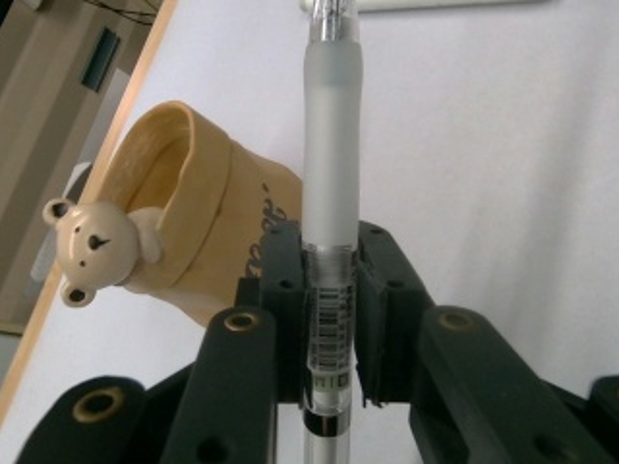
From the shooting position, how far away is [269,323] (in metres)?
0.07

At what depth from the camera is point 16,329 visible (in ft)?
3.94

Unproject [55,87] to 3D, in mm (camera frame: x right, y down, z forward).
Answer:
(-800, -454, 1258)

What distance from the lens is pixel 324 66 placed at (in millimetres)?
83

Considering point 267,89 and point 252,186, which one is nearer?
point 252,186

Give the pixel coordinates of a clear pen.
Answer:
(329, 174)

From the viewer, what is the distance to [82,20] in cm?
130.7

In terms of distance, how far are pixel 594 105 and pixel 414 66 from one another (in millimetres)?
79

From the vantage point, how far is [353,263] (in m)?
0.09

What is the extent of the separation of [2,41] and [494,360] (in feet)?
4.99

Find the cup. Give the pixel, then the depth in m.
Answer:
(178, 211), 0.143 m

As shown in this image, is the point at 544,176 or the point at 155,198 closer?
the point at 544,176

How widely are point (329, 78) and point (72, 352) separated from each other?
1.037 feet

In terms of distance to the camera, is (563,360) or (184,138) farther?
(184,138)

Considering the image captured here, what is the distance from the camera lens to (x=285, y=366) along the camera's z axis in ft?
0.26

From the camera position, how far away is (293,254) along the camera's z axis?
90 millimetres

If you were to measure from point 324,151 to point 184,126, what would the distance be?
109mm

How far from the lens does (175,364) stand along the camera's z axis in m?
0.23

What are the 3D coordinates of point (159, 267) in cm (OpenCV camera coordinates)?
(-5.3, 1.3, 14.4)
